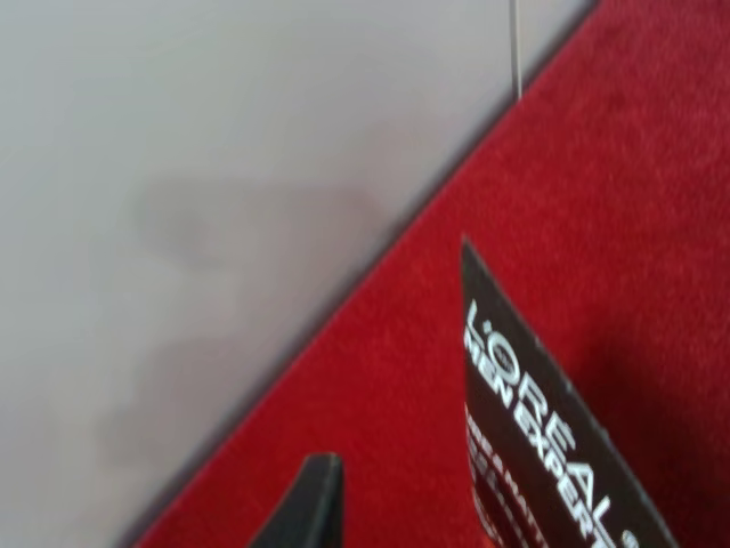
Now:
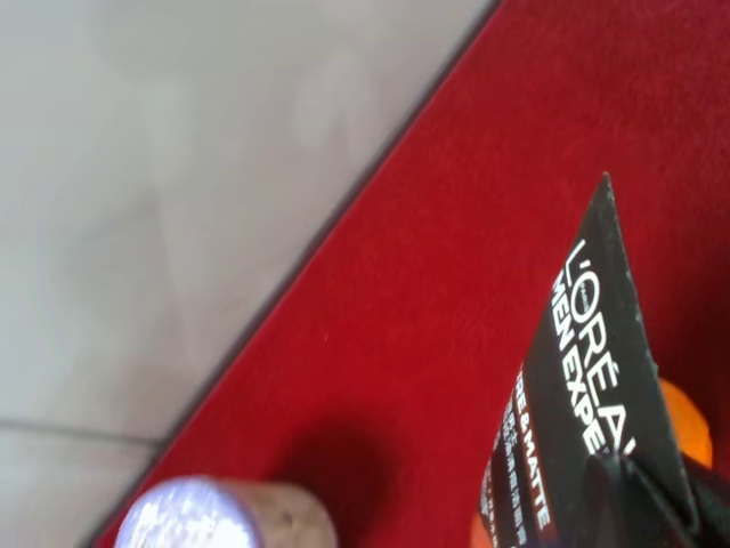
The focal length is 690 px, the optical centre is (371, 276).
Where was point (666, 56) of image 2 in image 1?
[710, 225]
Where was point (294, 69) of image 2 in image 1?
[97, 212]
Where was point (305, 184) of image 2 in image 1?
[138, 397]
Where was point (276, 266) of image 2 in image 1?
[86, 532]
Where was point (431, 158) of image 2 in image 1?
[362, 358]
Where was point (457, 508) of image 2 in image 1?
out of view
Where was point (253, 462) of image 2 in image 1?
out of view
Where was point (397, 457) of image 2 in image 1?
out of view
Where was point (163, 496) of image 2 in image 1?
out of view
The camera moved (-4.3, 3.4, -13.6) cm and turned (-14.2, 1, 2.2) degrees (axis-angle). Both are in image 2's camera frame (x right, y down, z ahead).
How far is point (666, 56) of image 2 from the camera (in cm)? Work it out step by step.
Same point in image 1: (710, 225)
Lens distortion: small
Without the rotation = (710, 225) rotated by (14.2, -1, -2.2) degrees = (707, 34)
Disparity in x = 707 − 666 = 41 px
Pixels from centre = 707 − 371 = 336 px
Depth = (focal length × move right − pixels from centre × move ahead) / disparity = (690 × (-4.3) − 336 × (-13.6)) / 41 = (-2967 − (-4569.6)) / 41 = 1602.6 / 41 = 39.1 cm
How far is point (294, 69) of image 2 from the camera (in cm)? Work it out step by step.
Same point in image 1: (97, 212)
Lens distortion: small
Without the rotation = (97, 212) rotated by (14.2, -1, -2.2) degrees = (62, 42)
Disparity in x = 62 − 294 = -232 px
Pixels from centre = 62 − 371 = -309 px
Depth = (focal length × move right − pixels from centre × move ahead) / disparity = (690 × (-4.3) − (-309) × (-13.6)) / (-232) = (-2967 − 4202.4) / (-232) = -7169.4 / (-232) = 30.9 cm
